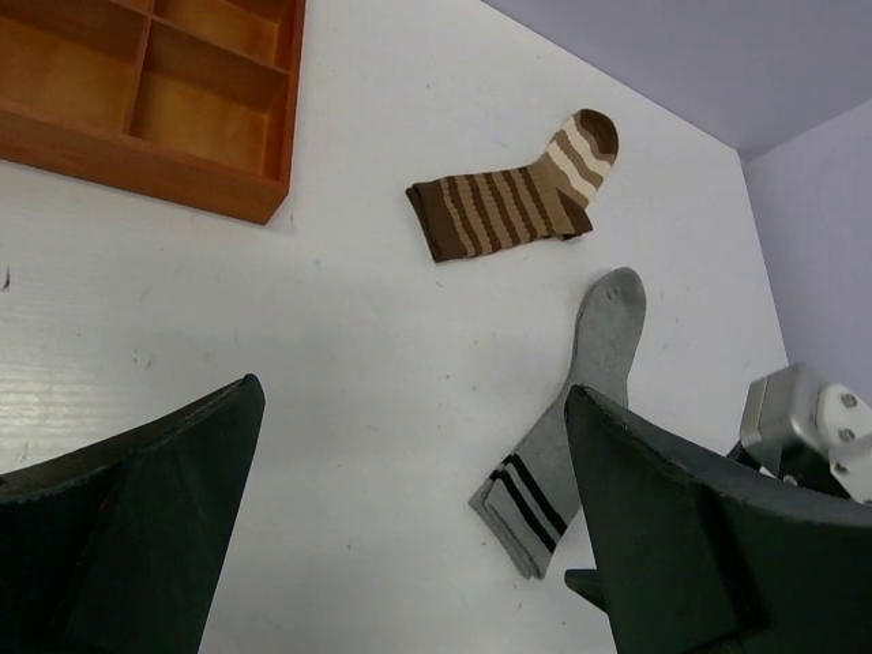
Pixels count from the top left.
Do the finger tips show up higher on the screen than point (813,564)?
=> Yes
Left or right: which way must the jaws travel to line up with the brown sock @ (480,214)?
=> Right
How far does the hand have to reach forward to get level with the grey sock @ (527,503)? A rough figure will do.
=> 3 in
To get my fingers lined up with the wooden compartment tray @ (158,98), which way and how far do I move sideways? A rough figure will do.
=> Left: 7 in
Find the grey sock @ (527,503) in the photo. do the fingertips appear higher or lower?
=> Higher
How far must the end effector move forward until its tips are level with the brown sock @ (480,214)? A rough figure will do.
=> 12 in
